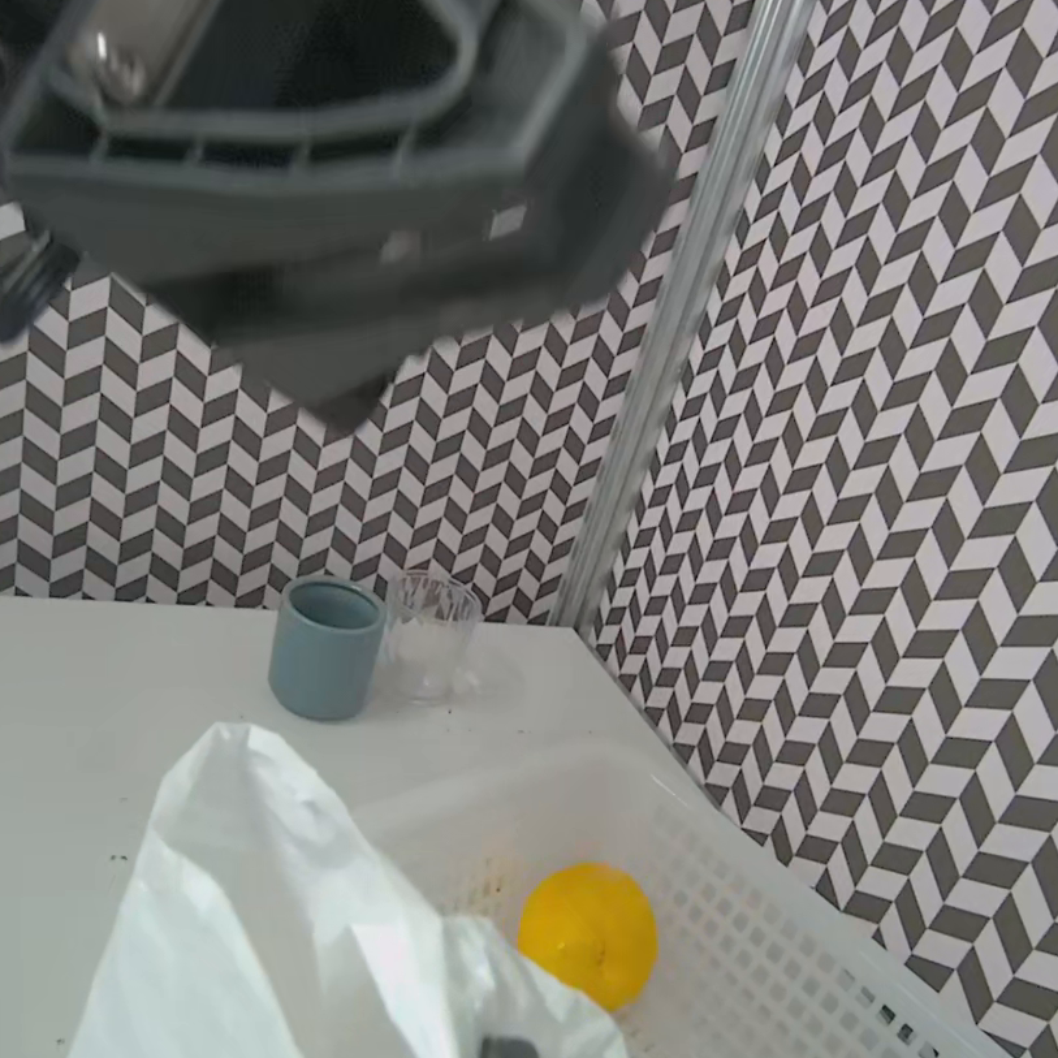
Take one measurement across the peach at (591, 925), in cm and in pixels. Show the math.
True size ≈ 7.2 cm
Edge pixels: (533, 889), (654, 965)
Size in the image = sqrt((654 - 533)^2 + (965 - 889)^2) = 143 px
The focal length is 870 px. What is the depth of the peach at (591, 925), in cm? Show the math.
Depth = focal length * true size / size in the image = 870 * 7.2 / 143 = 43.8 cm
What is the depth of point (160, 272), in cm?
12.4
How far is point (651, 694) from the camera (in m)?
0.749
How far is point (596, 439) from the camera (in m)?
0.807
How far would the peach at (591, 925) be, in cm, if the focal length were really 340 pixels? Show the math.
Depth = focal length * true size / size in the image = 340 * 7.2 / 143 = 17.1 cm
